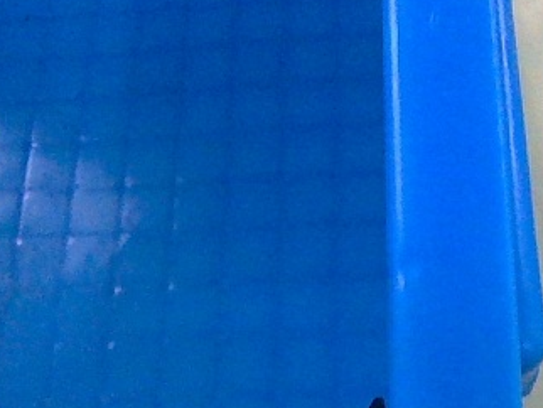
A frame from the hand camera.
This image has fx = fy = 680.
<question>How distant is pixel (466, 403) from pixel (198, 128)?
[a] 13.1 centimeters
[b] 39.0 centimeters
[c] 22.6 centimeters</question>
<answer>[c] 22.6 centimeters</answer>
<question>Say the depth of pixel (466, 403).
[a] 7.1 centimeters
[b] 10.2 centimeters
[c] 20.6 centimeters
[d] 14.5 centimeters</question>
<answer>[a] 7.1 centimeters</answer>
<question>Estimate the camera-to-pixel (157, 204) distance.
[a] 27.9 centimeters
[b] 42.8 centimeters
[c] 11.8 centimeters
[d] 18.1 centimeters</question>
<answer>[a] 27.9 centimeters</answer>
